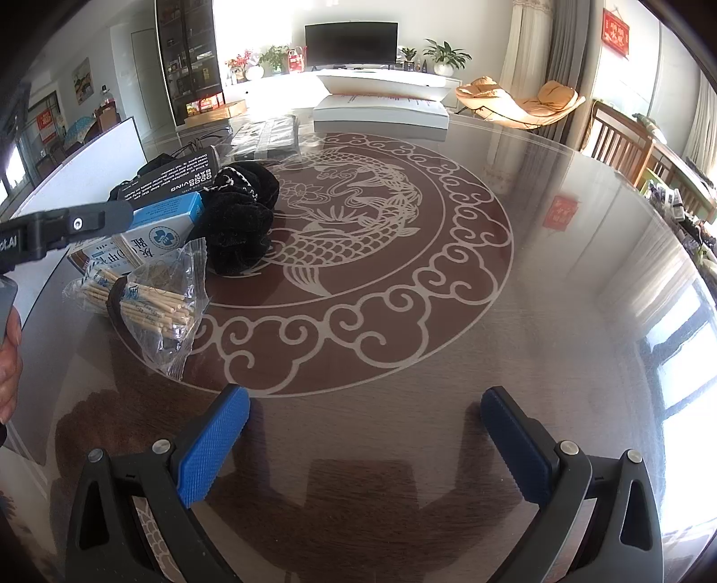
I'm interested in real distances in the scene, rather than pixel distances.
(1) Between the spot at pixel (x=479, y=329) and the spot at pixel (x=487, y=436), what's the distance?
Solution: The spot at pixel (x=479, y=329) and the spot at pixel (x=487, y=436) sit about 5.8 centimeters from each other.
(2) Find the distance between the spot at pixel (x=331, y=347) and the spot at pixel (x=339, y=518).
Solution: Measured in 3D, the distance from the spot at pixel (x=331, y=347) to the spot at pixel (x=339, y=518) is 8.0 centimeters.
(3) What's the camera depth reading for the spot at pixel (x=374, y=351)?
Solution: In camera coordinates, the spot at pixel (x=374, y=351) has a depth of 13.3 centimeters.
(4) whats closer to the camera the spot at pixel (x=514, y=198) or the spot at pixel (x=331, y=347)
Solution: The spot at pixel (x=514, y=198) and the spot at pixel (x=331, y=347) differ in depth, and the closer of them is the spot at pixel (x=331, y=347).
